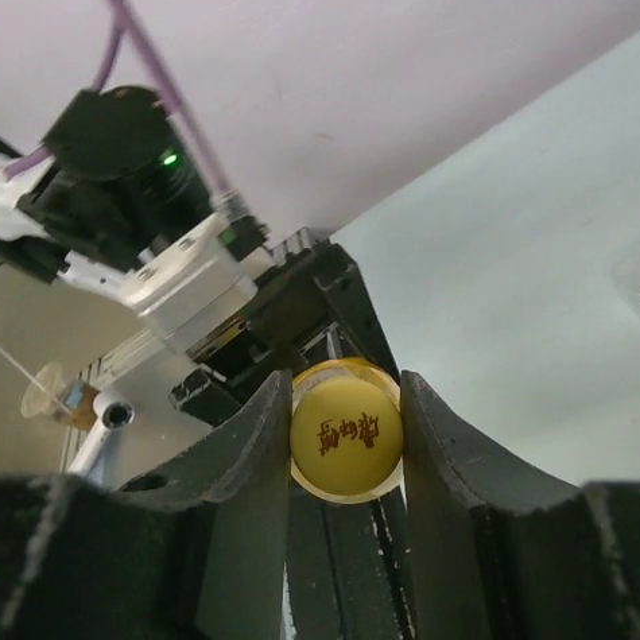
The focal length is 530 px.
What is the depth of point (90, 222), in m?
0.26
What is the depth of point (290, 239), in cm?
90.3
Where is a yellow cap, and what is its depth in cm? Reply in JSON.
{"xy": [345, 425], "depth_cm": 12.7}
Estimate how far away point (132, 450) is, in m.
0.85
